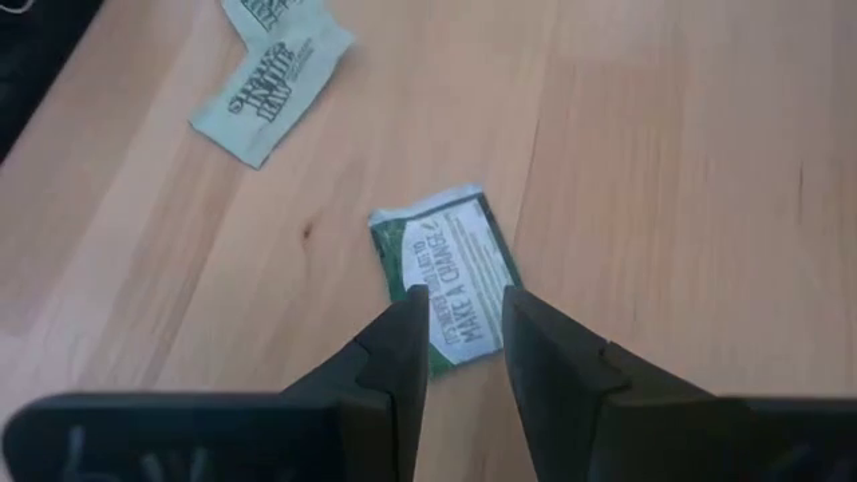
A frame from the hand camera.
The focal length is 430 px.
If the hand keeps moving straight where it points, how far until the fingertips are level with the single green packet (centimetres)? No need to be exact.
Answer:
2 cm
